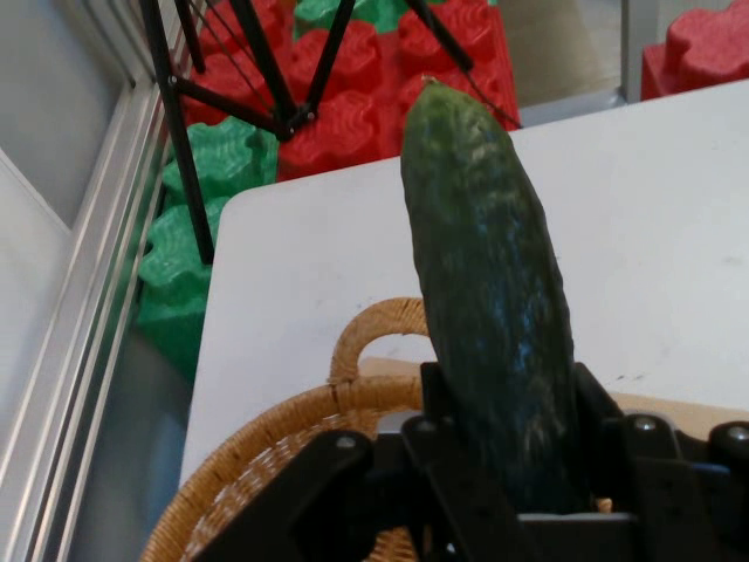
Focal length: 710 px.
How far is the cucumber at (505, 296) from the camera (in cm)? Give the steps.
Physical size ≈ 3.1 cm
Opposite edges: (426, 313), (562, 284)
Size in pixels = √((562 - 426)² + (313 - 284)²) = 139 px
Distance = focal length · physical size / size in pixels = 710 · 3.1 / 139 = 15.8 cm
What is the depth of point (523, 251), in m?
0.152
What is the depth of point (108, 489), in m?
0.720
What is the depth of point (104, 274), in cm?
73.2
